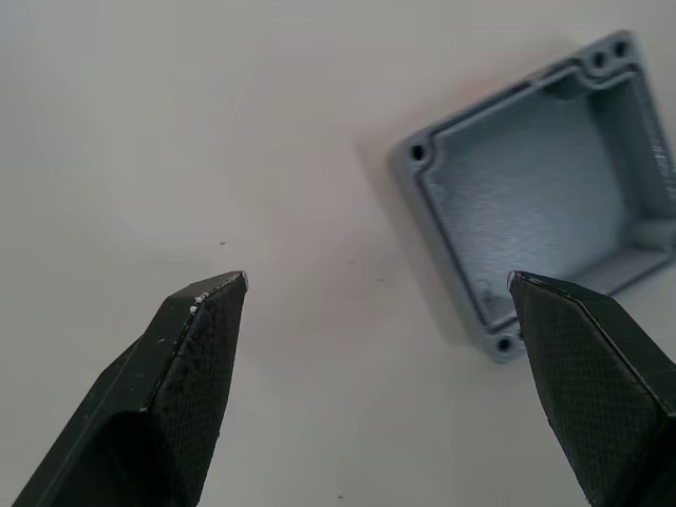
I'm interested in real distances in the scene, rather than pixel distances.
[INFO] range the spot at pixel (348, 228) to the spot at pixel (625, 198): 94 millimetres.
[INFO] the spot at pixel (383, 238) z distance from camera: 130 millimetres.
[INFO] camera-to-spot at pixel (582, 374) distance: 71 millimetres.
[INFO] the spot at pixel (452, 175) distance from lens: 124 millimetres.
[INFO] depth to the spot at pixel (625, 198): 136 millimetres.
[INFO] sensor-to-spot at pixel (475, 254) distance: 129 millimetres.
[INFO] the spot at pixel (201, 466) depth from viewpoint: 70 millimetres.
